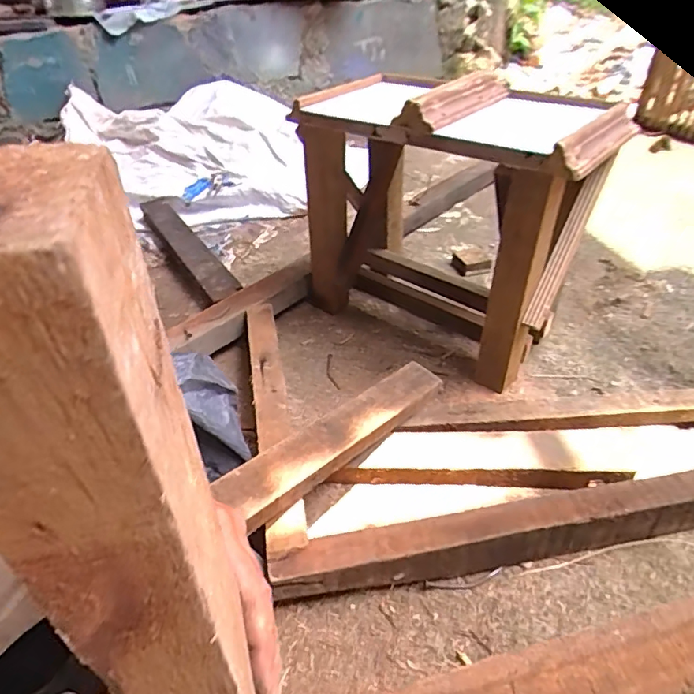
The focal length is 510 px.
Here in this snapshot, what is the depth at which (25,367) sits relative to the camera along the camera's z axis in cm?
9.0

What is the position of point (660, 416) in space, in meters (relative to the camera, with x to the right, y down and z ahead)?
(0.373, 0.082, 0.609)

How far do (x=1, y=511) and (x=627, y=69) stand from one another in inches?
92.15

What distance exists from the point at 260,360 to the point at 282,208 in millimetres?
559

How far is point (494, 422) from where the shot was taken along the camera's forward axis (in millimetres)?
588

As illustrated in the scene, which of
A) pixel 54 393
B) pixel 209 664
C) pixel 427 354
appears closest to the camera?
pixel 54 393

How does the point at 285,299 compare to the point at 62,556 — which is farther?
the point at 285,299

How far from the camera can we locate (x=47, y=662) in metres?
0.383

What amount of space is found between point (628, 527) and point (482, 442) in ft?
0.522

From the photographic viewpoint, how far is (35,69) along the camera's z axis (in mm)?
1320

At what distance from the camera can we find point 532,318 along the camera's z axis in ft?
1.954

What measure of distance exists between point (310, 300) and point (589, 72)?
1691mm

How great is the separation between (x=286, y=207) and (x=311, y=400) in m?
0.572

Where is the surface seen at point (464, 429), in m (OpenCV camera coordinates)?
(0.134, 0.094, 0.583)

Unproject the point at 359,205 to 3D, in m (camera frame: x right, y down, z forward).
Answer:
(0.020, -0.233, 0.844)

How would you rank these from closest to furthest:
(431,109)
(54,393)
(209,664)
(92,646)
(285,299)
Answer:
(54,393) < (92,646) < (209,664) < (431,109) < (285,299)

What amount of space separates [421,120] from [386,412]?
320 mm

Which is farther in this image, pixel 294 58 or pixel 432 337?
pixel 294 58

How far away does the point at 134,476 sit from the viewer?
0.367 feet

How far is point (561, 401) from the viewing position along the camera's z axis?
2.018 ft

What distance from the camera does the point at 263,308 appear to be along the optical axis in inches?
28.94

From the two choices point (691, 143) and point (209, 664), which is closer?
point (209, 664)

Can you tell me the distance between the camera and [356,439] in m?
0.510
